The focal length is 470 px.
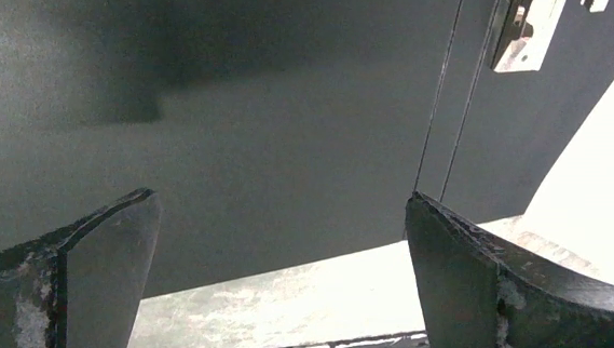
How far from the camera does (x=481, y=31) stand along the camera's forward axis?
7.94 inches

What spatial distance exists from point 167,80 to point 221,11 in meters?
0.03

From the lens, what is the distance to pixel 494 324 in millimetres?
84

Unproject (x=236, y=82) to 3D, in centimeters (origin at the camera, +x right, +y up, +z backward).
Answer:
(-2.7, 3.5, -17.7)

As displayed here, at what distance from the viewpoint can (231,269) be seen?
24.0cm

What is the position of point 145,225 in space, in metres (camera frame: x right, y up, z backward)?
(-0.047, -0.015, -0.136)

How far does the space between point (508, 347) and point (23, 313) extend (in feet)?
0.27

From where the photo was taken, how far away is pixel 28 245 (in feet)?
0.32

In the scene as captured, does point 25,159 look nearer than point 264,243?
Yes

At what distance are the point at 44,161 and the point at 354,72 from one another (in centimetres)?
12.5

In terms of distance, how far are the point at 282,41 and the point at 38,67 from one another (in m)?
0.08

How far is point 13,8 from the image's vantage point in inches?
5.33

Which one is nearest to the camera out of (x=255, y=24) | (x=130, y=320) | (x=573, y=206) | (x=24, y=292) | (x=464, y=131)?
(x=24, y=292)

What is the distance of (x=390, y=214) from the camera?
10.10 inches

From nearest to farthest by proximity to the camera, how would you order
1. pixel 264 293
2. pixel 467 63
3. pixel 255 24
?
pixel 255 24, pixel 467 63, pixel 264 293

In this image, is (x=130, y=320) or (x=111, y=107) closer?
(x=130, y=320)

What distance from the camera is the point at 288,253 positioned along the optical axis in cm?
24.7

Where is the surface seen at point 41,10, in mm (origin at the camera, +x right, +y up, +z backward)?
(-82, 50, -138)

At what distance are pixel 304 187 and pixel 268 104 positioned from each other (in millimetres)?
51

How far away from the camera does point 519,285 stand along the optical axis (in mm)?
77

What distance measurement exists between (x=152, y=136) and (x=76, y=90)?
0.107 feet

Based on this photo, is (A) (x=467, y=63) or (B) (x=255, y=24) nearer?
(B) (x=255, y=24)

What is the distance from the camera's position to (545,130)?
258 millimetres
